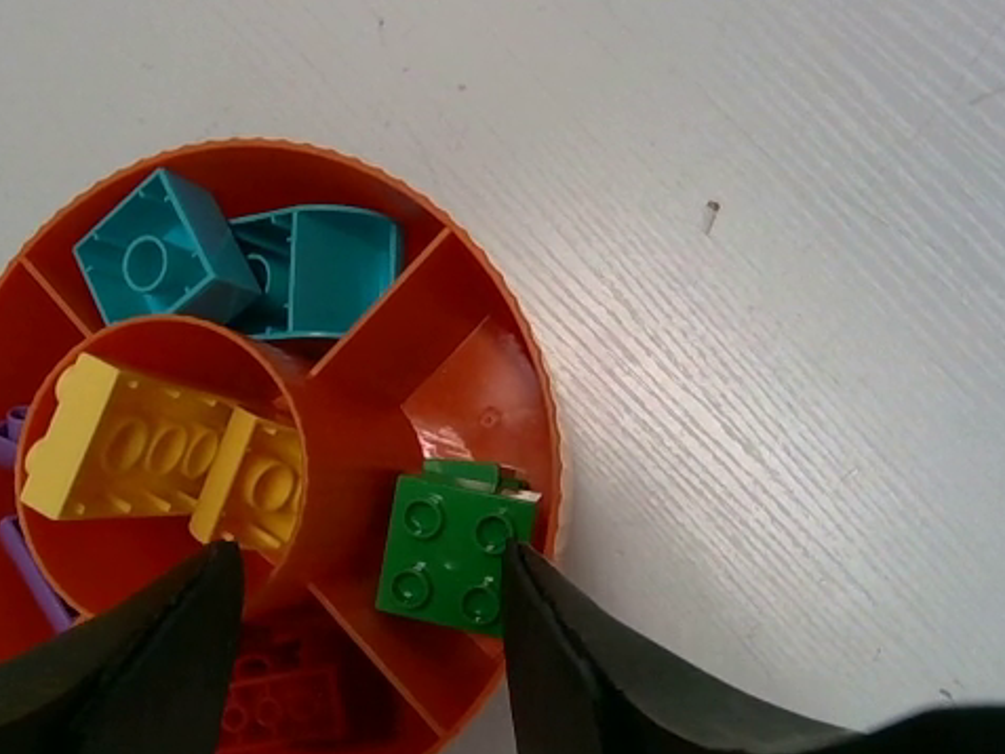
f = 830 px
Question: Horizontally, relative to the yellow lego near <131, 445>, is the green lego near <454, 521> left or right in the picture?
Answer: Right.

Question: Does the yellow lego near <131, 445> come in narrower than 2 inches?
Answer: Yep.

